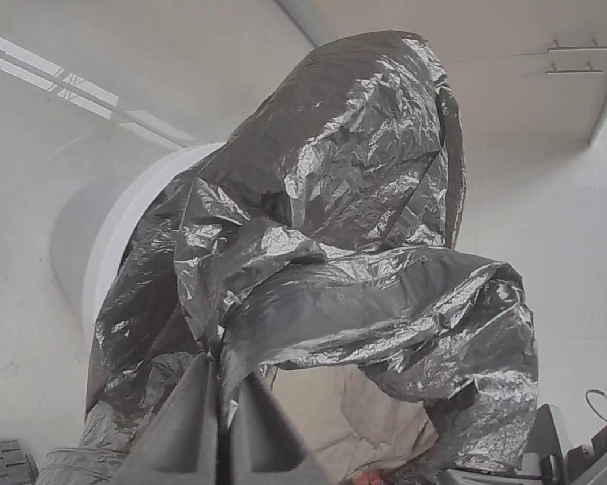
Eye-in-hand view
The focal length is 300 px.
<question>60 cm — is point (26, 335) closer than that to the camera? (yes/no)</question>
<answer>Yes.</answer>
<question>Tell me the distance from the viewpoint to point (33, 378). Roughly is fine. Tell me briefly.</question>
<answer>Point (33, 378) has a depth from the camera of 27 cm.</answer>
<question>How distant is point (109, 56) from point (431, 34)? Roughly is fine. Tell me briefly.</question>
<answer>Taking depth into account, point (431, 34) and point (109, 56) are 66 cm apart.</answer>
